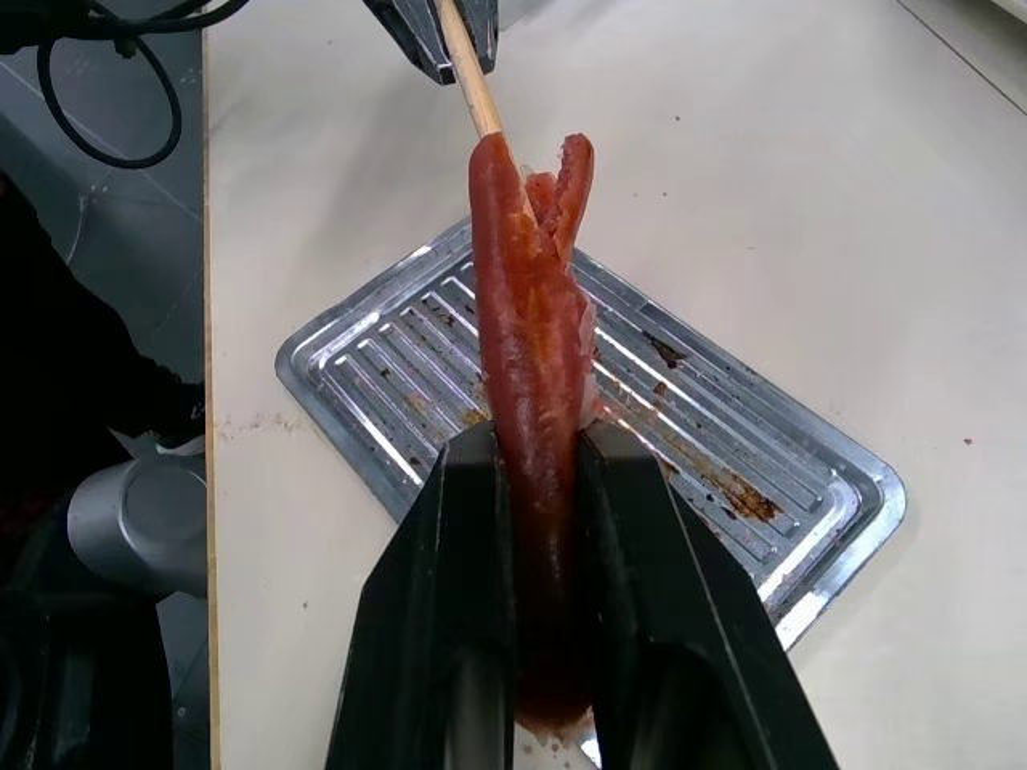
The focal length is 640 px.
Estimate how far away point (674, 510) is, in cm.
7.0
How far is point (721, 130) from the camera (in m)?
0.31
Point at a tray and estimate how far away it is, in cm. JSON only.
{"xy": [382, 372], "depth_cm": 27.0}
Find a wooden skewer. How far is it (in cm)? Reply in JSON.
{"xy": [478, 100], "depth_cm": 12.4}
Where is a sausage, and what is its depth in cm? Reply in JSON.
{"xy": [536, 320], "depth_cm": 9.0}
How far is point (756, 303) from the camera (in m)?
0.26
